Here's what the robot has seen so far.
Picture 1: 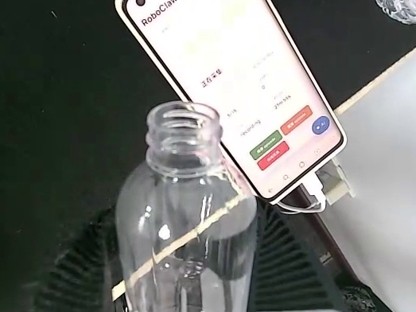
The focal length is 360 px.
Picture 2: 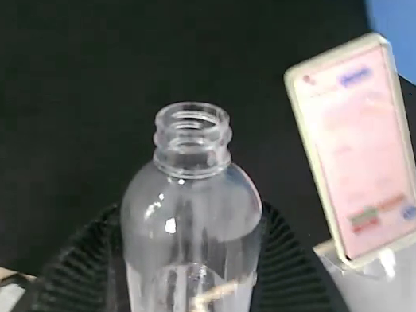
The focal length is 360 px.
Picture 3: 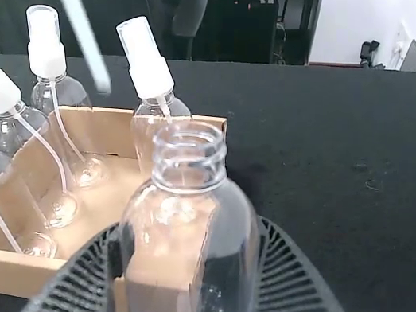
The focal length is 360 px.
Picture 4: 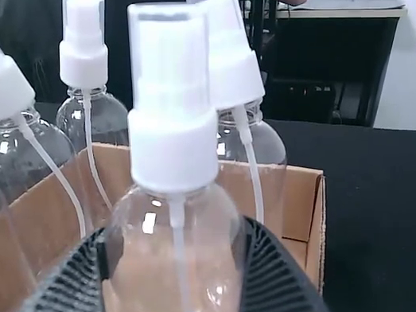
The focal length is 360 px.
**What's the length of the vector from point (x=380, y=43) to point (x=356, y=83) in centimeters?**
Somewhere around 22.8 cm.

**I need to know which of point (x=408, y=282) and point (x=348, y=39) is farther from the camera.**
My answer is point (x=348, y=39).

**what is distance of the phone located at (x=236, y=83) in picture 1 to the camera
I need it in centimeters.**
Maybe 22.2 cm.

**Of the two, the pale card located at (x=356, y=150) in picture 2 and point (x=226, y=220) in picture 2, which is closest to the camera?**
The nearer one is point (x=226, y=220) in picture 2.

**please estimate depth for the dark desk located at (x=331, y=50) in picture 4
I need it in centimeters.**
Maybe 185.1 cm.

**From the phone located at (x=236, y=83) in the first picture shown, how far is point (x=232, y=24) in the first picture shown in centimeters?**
I'd say 3.3 cm.

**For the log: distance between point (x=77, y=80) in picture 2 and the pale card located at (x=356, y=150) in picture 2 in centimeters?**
Around 20.1 cm, point to point.

